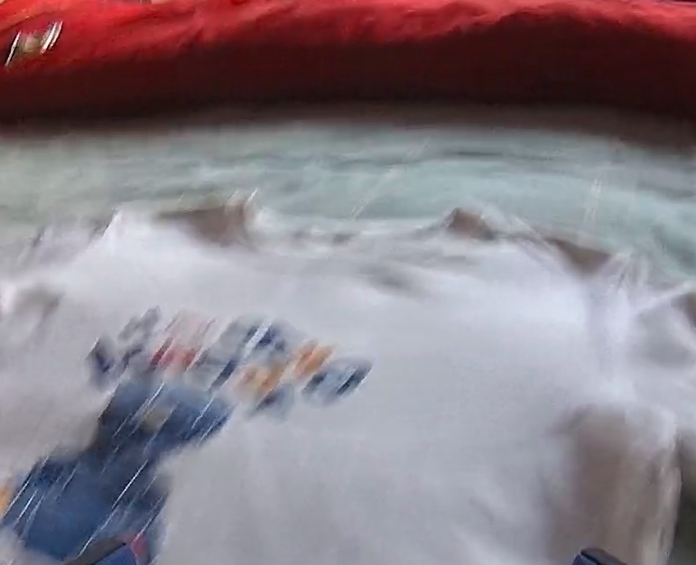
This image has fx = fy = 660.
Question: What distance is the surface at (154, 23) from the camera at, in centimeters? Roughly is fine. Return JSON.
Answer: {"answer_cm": 103}

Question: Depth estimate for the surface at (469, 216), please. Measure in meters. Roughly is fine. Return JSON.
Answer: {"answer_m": 0.42}

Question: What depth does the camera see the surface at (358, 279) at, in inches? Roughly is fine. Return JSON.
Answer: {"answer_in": 15}

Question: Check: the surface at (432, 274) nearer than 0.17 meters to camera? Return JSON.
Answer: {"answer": false}

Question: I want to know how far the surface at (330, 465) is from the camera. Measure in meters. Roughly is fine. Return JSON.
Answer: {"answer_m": 0.25}

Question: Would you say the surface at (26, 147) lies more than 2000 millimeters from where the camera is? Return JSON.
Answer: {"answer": false}

